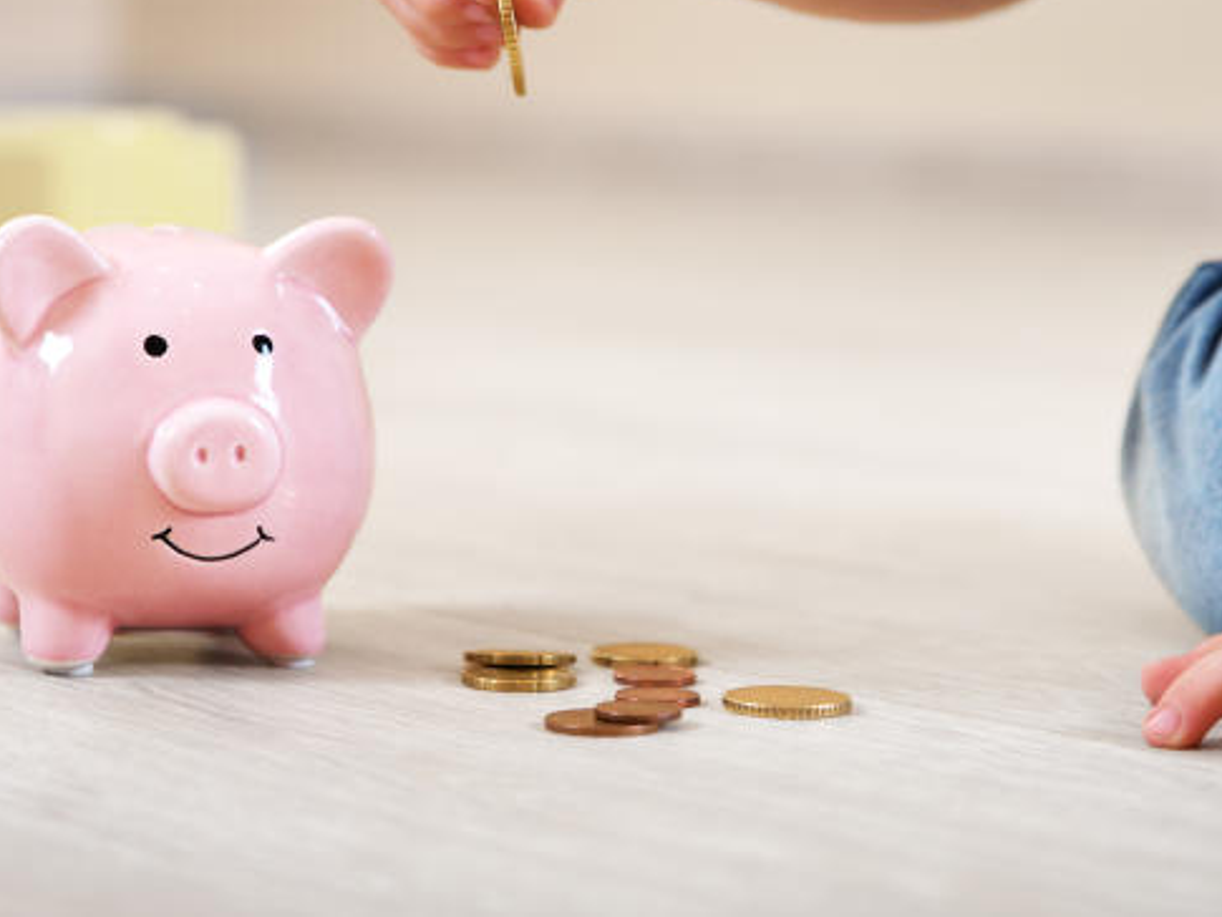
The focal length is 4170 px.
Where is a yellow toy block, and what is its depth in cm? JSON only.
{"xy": [59, 187], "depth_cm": 120.1}
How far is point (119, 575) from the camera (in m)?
0.746
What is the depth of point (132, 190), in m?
1.230
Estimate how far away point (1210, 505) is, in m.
0.806
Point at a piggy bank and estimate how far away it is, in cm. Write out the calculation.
Position in the image: (165, 429)
Endpoints: (18, 641), (331, 217)
Apparent size = sqrt((331 - 18)**2 + (641 - 217)**2) = 527 px
Actual size ~ 9.4 cm
Depth = focal length * actual size / apparent size = 4170 * 9.4 / 527 = 74.4 cm
